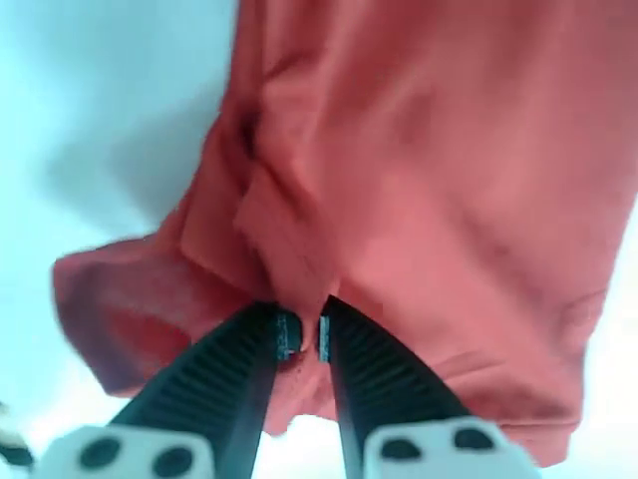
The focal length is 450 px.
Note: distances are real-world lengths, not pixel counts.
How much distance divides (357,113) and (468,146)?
0.125ft

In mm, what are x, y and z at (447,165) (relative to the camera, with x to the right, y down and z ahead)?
(39, -25, 150)

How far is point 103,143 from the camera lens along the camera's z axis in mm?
158

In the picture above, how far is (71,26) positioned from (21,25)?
1.7cm

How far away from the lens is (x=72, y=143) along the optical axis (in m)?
0.159

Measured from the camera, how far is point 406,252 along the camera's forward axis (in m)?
0.162

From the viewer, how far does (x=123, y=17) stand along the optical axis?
0.140 meters

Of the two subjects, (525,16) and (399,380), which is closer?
(399,380)

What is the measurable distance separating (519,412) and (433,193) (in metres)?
0.103

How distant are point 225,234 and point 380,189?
0.053m

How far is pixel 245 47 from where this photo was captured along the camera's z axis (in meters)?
0.138

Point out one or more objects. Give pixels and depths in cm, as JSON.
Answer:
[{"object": "red shirt", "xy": [429, 180], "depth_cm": 15.2}]

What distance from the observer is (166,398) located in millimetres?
88

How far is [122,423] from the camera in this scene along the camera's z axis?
3.16 inches

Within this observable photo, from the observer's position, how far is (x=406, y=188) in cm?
15.3

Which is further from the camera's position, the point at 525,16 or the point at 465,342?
the point at 465,342

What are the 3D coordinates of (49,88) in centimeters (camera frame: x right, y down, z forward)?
(-9.4, -5.1, 15.0)

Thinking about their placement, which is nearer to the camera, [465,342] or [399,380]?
[399,380]
